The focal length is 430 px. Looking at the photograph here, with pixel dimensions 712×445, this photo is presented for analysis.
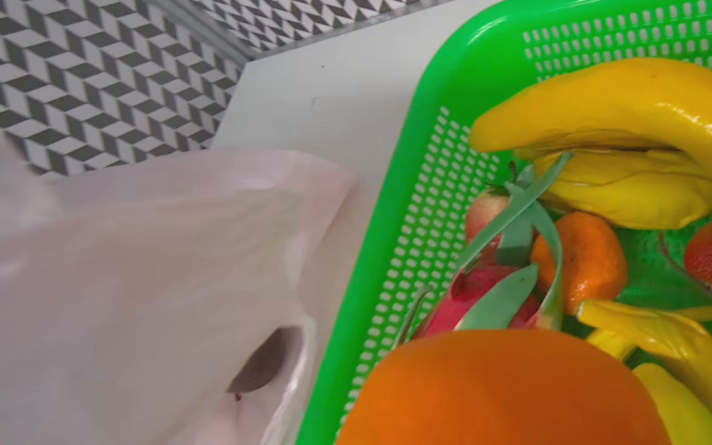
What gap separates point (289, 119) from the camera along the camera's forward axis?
652mm

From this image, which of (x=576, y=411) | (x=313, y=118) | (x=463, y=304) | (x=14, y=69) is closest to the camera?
(x=576, y=411)

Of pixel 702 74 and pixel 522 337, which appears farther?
pixel 702 74

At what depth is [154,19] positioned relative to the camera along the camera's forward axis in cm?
79.0

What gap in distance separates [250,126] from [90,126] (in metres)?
0.214

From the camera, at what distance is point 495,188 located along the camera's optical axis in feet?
0.923

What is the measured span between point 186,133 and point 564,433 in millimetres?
841

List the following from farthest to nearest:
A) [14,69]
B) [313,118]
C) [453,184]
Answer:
[14,69] → [313,118] → [453,184]

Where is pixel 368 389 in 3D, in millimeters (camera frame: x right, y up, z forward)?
(3, -28, 77)

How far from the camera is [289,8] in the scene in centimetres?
68.4

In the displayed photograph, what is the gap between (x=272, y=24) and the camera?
2.415 ft

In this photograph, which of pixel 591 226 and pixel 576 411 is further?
pixel 591 226

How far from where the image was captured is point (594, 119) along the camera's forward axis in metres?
0.196

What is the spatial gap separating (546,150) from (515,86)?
0.075 meters

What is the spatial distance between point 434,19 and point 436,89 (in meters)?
0.236

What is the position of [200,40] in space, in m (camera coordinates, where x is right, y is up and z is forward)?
(-0.245, 0.288, 0.828)

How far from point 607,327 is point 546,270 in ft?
0.149

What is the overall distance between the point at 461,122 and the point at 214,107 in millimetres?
632

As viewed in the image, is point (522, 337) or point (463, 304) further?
point (463, 304)

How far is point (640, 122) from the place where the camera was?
17.8 centimetres

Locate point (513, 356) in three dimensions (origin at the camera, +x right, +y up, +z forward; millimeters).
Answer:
(28, -22, 70)

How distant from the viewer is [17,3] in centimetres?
69.9

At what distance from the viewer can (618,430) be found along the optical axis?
5.9 centimetres
